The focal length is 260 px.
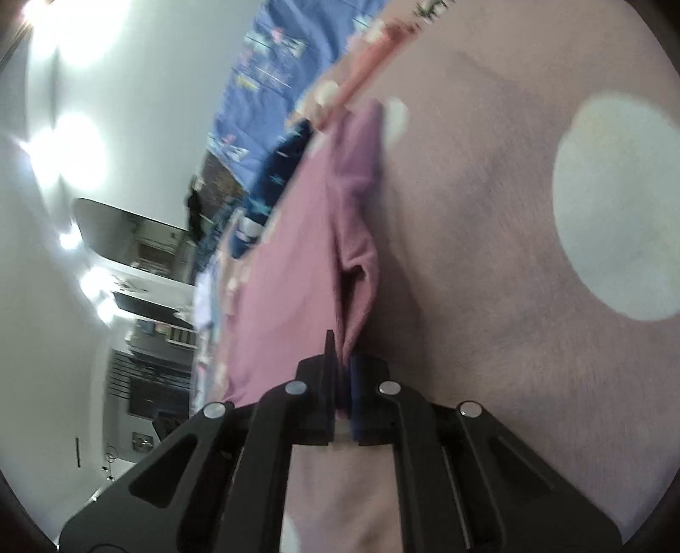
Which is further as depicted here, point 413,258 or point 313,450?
point 313,450

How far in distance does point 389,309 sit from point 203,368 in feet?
3.10

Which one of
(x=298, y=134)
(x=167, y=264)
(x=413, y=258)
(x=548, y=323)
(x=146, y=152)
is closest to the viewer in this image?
(x=548, y=323)

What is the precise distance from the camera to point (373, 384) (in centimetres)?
8.4

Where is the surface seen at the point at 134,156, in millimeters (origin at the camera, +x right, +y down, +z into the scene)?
(-1397, -801, 1220)

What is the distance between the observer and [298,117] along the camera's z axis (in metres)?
0.63

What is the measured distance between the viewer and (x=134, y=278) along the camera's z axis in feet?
8.51

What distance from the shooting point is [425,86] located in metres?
0.13

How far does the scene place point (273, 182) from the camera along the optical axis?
0.47 metres

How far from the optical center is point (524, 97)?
0.07 meters

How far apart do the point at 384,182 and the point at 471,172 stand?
6.7cm

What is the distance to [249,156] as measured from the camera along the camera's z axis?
1077 mm

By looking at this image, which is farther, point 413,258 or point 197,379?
point 197,379

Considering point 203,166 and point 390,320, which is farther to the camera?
point 203,166

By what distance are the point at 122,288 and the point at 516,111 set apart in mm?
4138

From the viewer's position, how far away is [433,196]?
0.370 feet

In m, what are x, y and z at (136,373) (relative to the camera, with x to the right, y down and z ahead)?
(-3.628, 1.758, 3.369)

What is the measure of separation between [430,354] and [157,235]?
14.832 ft

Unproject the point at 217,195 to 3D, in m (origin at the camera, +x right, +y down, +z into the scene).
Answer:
(-0.705, -0.462, 1.327)

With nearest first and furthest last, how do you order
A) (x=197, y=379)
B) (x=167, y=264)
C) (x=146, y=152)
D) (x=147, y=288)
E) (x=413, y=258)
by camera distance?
(x=413, y=258), (x=197, y=379), (x=146, y=152), (x=147, y=288), (x=167, y=264)

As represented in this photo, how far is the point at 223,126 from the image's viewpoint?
102.8 centimetres

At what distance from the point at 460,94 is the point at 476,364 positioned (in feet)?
0.42

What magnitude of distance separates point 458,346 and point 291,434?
0.07m
